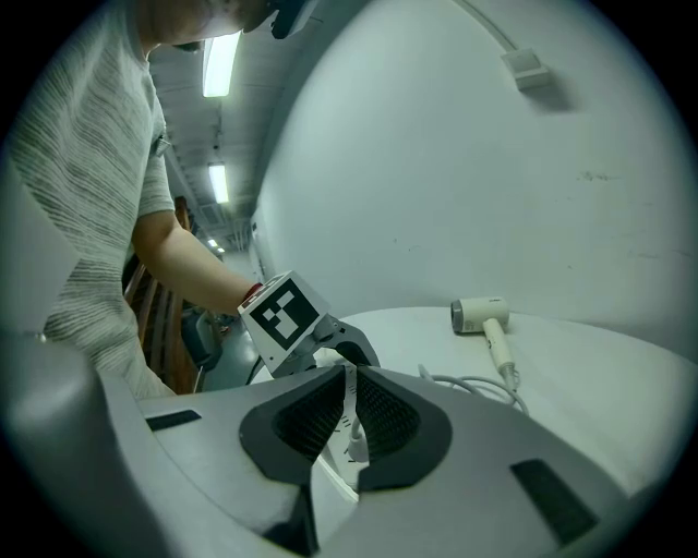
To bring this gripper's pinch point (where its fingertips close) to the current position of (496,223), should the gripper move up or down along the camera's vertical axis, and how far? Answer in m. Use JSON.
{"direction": "up", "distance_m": 0.192}

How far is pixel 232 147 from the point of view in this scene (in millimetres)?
1423

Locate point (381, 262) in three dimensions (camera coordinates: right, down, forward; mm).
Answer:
(125, -80, 659)

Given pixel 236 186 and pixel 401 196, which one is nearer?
pixel 401 196

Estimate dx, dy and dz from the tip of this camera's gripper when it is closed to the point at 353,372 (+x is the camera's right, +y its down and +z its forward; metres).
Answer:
(0.013, 0.095, 0.143)

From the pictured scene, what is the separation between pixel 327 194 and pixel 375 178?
35.4 cm

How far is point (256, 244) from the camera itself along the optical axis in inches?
114.54

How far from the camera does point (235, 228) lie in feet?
10.96

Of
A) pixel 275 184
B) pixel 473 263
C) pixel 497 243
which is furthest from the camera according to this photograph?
pixel 275 184

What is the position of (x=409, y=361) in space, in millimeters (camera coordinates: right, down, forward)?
(113, 152, 286)

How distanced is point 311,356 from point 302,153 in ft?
4.07

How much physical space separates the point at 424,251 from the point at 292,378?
1.682 ft

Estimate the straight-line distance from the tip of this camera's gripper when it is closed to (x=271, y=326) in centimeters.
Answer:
7.2

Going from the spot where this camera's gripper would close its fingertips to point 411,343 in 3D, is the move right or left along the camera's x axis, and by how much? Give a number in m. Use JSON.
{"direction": "right", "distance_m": 0.141}

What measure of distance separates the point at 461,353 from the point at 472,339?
5.4 cm

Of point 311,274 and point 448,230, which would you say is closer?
point 448,230

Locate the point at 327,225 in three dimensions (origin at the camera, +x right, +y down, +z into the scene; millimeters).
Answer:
(-129, -323, 905)

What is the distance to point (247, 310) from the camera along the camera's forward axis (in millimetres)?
126

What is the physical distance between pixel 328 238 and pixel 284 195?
83.2 centimetres

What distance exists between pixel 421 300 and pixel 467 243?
24.4 cm

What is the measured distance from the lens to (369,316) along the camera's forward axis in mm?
515

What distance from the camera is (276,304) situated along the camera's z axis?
5.57 inches

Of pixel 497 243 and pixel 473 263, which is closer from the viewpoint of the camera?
pixel 497 243

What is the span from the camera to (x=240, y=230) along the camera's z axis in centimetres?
338.2

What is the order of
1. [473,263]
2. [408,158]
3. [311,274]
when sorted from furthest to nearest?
[311,274] > [408,158] > [473,263]

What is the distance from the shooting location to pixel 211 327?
1.53 m

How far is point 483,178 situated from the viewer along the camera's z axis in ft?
0.97
